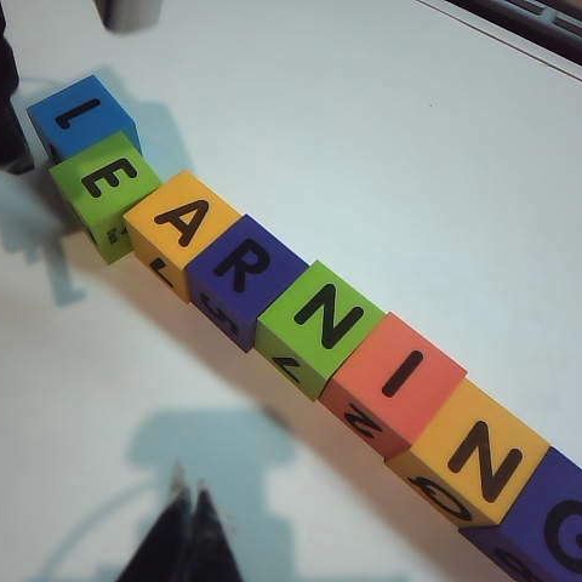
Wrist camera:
Lateral offset, tool tip to the yellow block at [474, 457]?

Right by 11.9 cm.

How far must the jaws travel forward to reach the level of the blue block at [245, 269]?

~20.7 cm.

How far across, left or right, is the blue block at [245, 269] from the jaws?

Right by 0.6 cm.

How much more must the gripper move forward for its fingers to be level with the yellow block at [474, 457]?

~12.7 cm.

